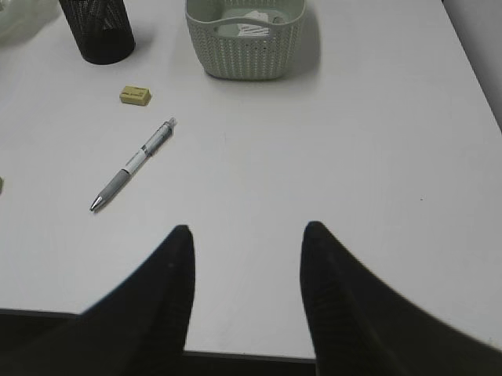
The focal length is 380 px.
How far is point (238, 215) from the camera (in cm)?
39.0
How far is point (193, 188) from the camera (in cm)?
41.2
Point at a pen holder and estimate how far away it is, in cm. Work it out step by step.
Location: (99, 31)
Edges: (73, 35), (128, 19)
Size in pixels = √((128 − 73)² + (35 − 19)²) = 57 px
Physical size ≈ 7.5 cm
Distance = focal length × physical size / size in pixels = 380 × 7.5 / 57 = 50.0 cm
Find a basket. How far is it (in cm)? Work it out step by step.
Location: (246, 47)
Edges: (191, 40), (300, 40)
Size in pixels = 300 − 191 = 109 px
Physical size ≈ 13.6 cm
Distance = focal length × physical size / size in pixels = 380 × 13.6 / 109 = 47.4 cm
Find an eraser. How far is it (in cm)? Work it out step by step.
Location: (136, 95)
Edges: (120, 93), (150, 98)
Size in pixels = √((150 − 120)² + (98 − 93)²) = 30 px
Physical size ≈ 3.8 cm
Distance = focal length × physical size / size in pixels = 380 × 3.8 / 30 = 48.1 cm
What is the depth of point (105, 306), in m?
0.076
